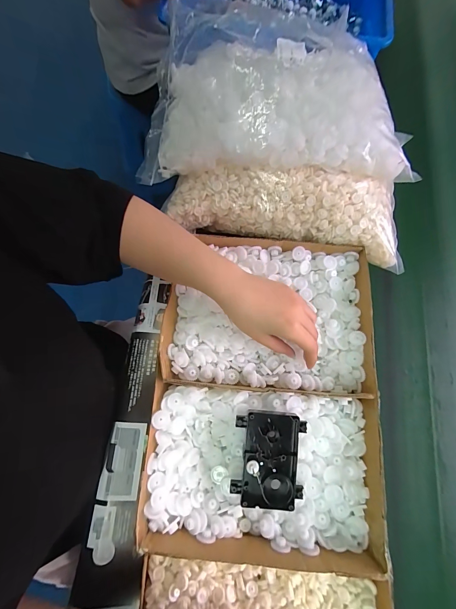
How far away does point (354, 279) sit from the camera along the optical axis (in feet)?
1.28

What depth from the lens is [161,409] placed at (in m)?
0.33

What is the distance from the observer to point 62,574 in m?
0.40

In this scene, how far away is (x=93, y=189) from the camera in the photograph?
1.101ft

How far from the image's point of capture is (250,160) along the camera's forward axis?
35.1 centimetres

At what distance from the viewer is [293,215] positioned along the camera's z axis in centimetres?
37.7

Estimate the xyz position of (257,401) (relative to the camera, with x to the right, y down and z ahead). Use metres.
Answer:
(0.038, 0.122, 0.345)

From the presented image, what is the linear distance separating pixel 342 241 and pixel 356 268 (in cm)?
4.4

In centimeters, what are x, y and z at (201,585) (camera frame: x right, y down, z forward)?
(-2.7, 29.4, 28.8)

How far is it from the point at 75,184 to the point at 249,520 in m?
0.45

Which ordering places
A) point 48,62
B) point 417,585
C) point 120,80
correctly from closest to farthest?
1. point 417,585
2. point 120,80
3. point 48,62

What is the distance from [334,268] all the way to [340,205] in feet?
0.28

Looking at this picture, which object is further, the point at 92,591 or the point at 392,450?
the point at 392,450

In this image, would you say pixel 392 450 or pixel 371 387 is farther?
pixel 392 450

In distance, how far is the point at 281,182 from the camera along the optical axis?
0.36 metres

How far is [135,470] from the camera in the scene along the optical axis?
345 mm

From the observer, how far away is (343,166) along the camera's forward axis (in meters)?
0.35

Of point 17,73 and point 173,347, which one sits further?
point 17,73

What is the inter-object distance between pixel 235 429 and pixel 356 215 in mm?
320

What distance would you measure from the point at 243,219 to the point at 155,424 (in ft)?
0.95

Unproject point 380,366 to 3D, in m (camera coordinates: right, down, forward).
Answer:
(0.243, 0.099, 0.435)

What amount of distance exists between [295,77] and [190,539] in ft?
1.79

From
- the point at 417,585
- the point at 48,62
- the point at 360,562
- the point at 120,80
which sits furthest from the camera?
the point at 48,62
